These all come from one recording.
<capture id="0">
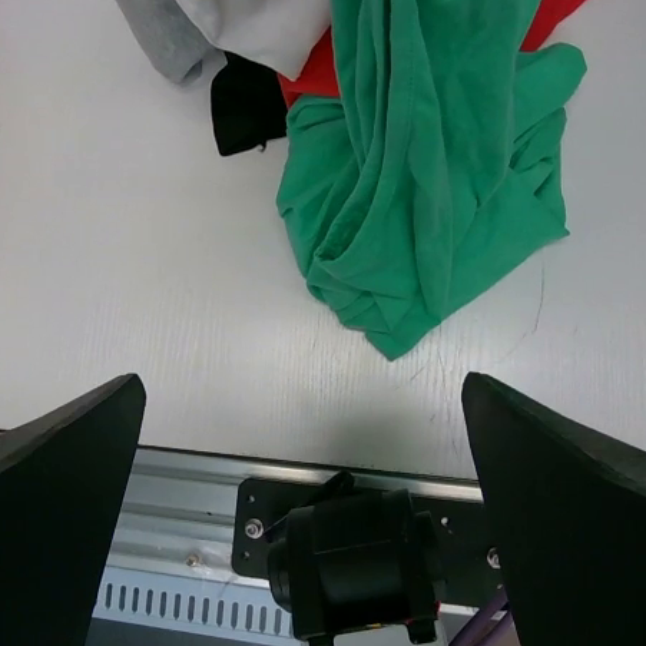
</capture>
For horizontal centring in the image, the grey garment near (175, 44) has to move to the right.
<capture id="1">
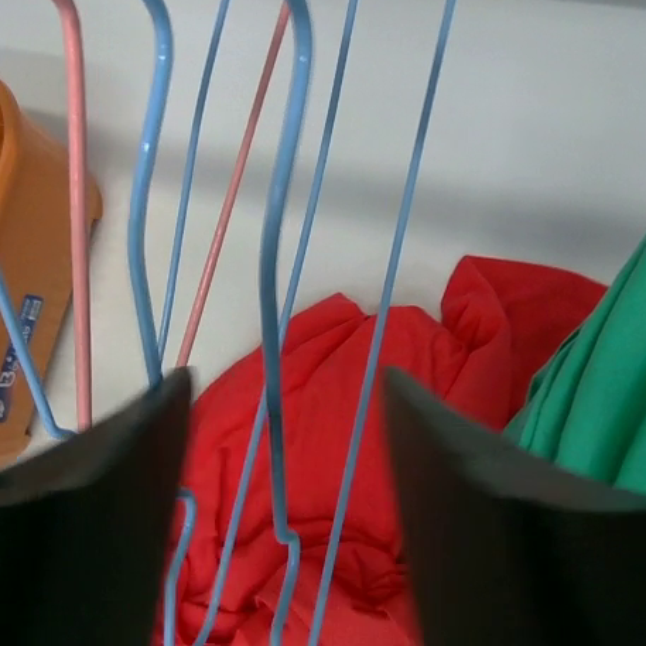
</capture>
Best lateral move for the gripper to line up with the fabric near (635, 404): right.
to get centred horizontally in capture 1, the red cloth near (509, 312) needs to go left.
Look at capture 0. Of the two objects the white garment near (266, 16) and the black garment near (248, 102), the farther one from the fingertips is the black garment.
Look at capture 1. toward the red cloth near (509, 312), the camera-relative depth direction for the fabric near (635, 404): farther
